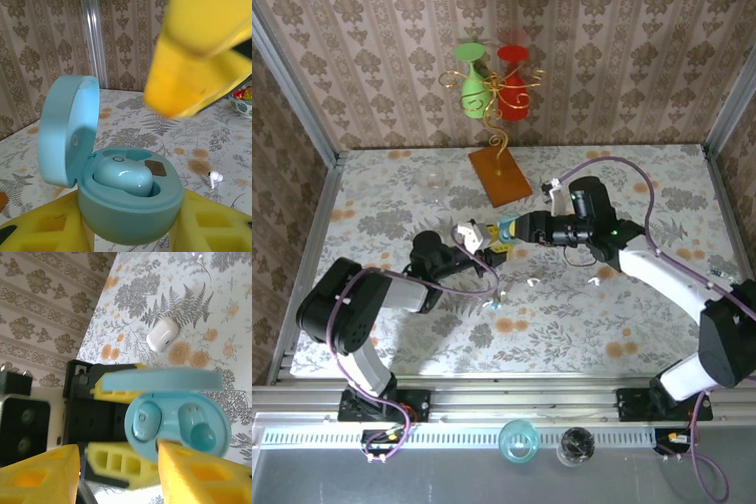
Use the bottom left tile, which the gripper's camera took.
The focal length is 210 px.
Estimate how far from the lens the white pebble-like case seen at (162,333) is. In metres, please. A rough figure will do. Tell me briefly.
In camera coordinates, the white pebble-like case seen at (162,333) has a depth of 0.36 m.

